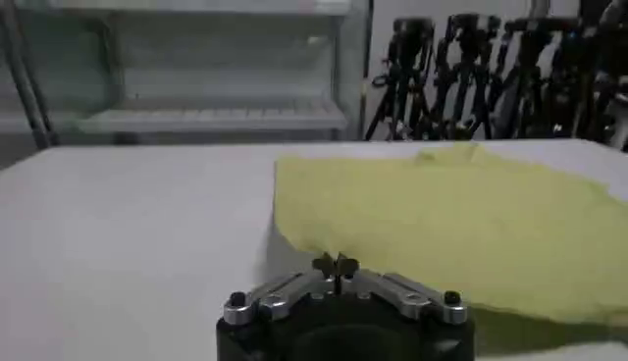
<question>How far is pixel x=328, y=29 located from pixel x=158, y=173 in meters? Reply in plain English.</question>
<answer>Just about 1.07 m.</answer>
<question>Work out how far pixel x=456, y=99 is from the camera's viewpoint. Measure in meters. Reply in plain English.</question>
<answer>1.32 m or so.</answer>
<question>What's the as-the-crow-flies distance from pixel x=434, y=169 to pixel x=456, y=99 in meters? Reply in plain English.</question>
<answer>Close to 0.91 m.</answer>
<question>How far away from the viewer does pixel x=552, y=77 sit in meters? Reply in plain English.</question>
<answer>The depth is 1.37 m.</answer>
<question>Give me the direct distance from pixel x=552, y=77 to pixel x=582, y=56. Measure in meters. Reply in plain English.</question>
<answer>Straight line: 0.15 m.</answer>
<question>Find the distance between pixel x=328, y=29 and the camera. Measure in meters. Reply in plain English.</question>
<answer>Estimated at 1.35 m.</answer>
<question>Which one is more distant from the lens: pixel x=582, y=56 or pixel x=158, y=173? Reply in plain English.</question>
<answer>My answer is pixel x=582, y=56.</answer>
